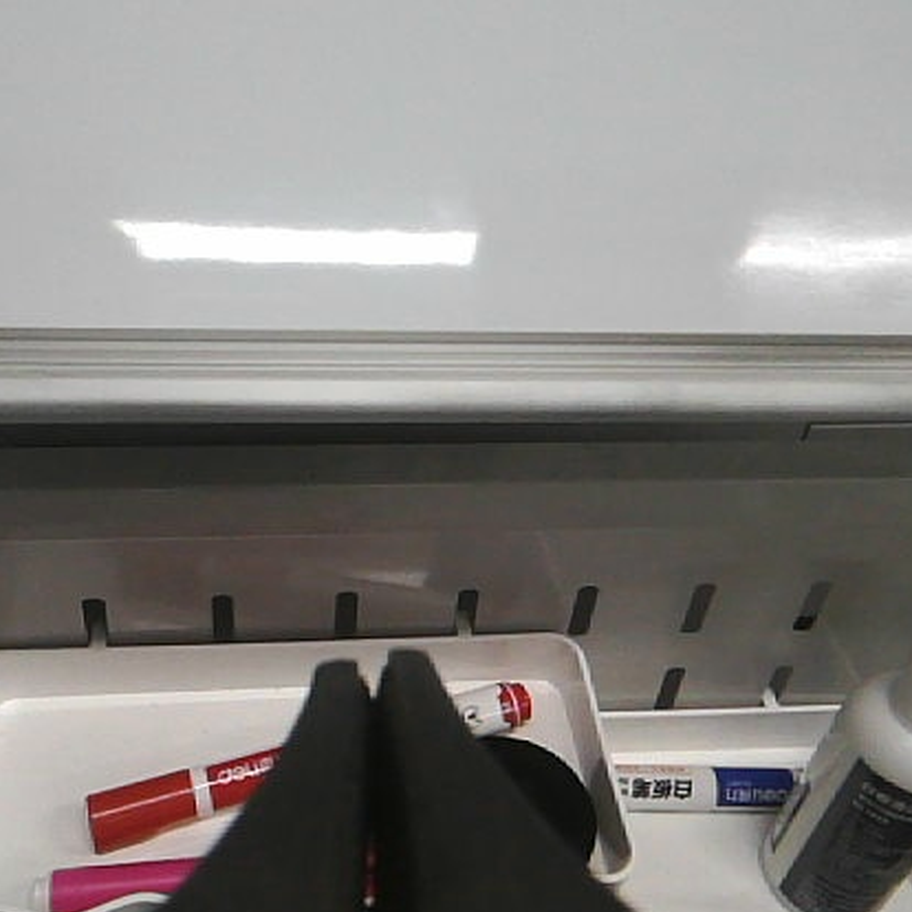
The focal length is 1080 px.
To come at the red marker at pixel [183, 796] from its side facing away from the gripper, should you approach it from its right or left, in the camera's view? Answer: left
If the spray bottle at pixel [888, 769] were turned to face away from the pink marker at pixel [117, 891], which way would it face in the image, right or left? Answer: right
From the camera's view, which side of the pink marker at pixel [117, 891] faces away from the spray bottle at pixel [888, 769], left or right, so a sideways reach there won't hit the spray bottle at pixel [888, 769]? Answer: left
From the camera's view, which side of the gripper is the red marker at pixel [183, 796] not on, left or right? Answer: right
